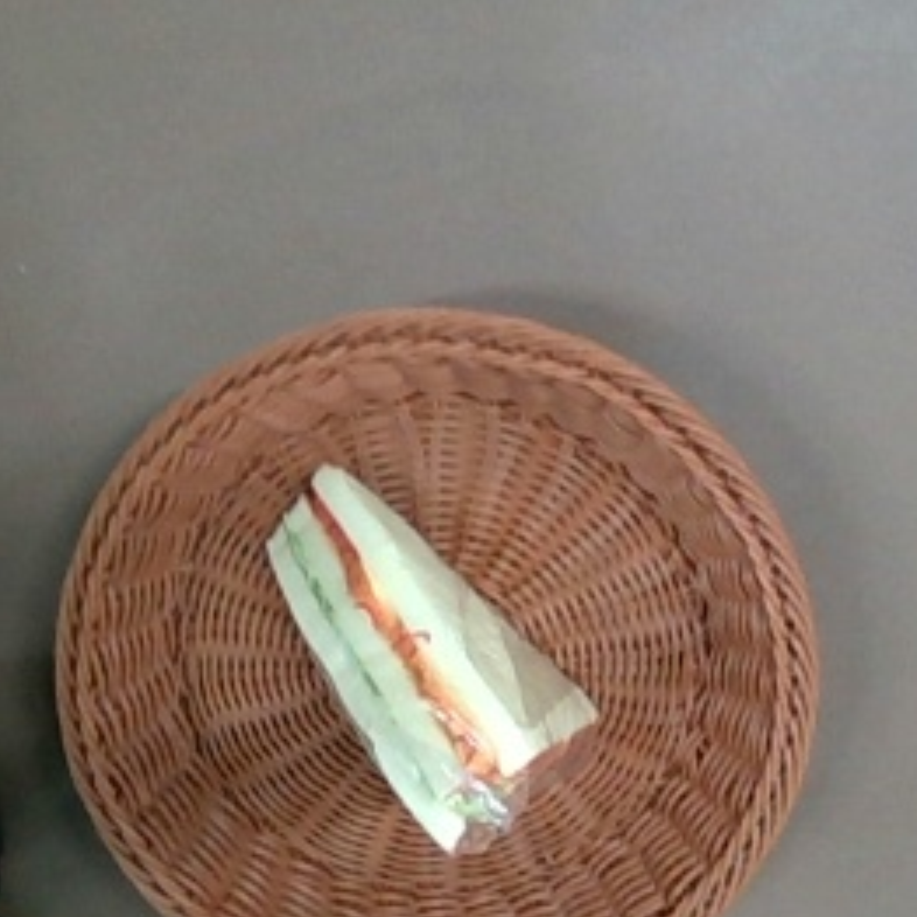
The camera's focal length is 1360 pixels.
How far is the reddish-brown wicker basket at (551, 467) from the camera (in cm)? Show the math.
Actual span ~ 28.9 cm
Edge pixels: (61, 666), (817, 666)
Span in pixels = 817 - 61 = 756 px
Depth = focal length * actual span / span in pixels = 1360 * 28.9 / 756 = 52.0 cm
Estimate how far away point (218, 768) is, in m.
0.576
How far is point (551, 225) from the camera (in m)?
0.530
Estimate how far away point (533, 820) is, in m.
0.575
